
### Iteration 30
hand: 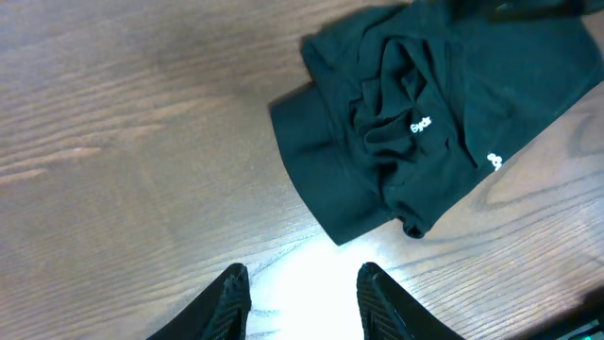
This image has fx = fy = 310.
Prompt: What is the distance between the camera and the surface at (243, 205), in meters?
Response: 0.344

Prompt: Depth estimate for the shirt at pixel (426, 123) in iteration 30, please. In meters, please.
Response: 0.325

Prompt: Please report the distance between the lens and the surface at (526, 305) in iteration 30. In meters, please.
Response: 0.356


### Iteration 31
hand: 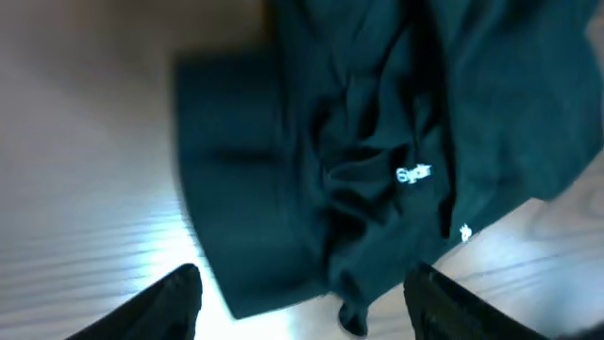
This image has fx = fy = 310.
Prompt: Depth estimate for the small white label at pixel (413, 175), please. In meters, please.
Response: 0.211

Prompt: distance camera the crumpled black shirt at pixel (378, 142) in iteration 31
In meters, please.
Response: 0.201

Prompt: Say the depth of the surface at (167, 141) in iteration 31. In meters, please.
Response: 0.185


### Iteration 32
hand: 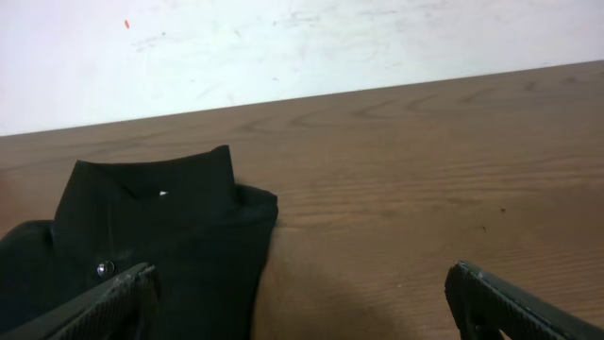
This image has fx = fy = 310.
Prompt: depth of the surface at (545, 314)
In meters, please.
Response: 0.063

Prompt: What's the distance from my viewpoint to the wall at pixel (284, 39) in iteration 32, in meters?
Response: 0.549

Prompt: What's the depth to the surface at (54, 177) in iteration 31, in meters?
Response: 0.166

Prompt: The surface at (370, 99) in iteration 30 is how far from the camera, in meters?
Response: 0.342

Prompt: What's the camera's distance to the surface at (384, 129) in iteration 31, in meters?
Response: 0.200

